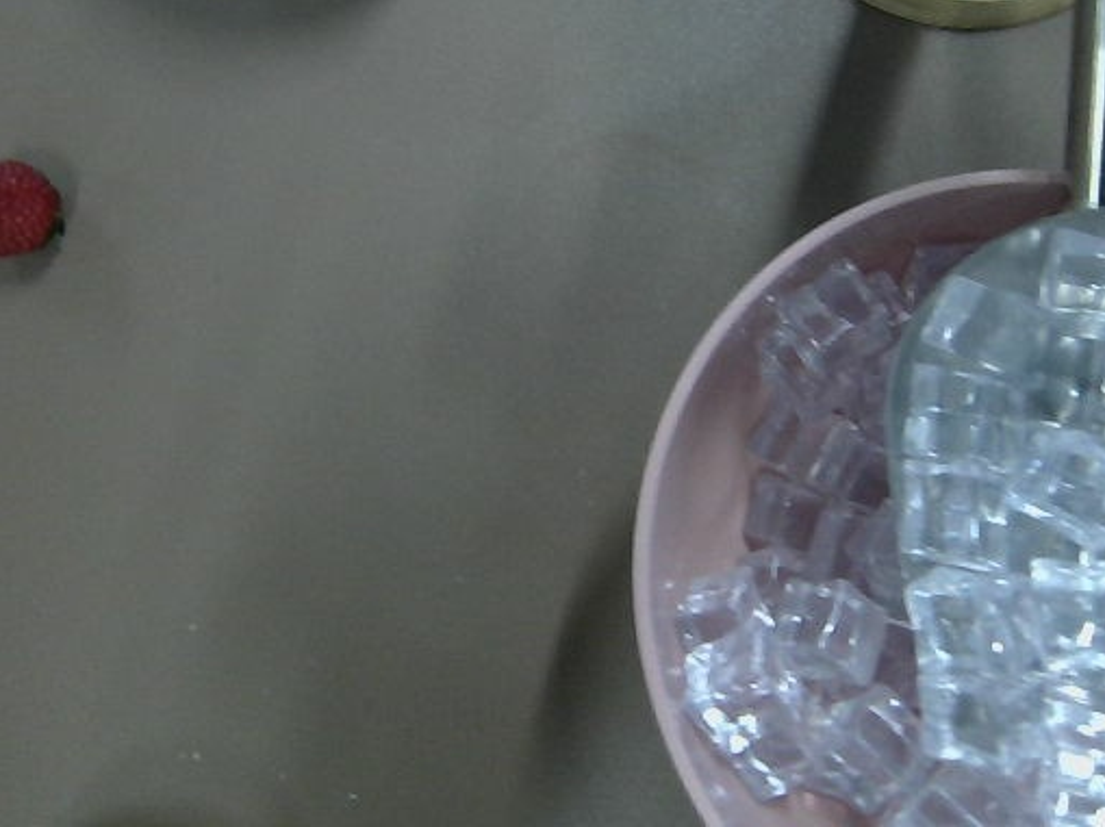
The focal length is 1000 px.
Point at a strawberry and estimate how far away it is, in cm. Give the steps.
Location: (9, 209)
Opposite edges: (8, 159), (8, 257)
Apparent size = 257 − 159 = 98 px
Actual size ≈ 3.2 cm
Depth = focal length × actual size ÷ apparent size = 1000 × 3.2 ÷ 98 = 32.7 cm
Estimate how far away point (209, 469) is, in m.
0.333
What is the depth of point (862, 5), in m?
0.361
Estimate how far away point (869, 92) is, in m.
0.355
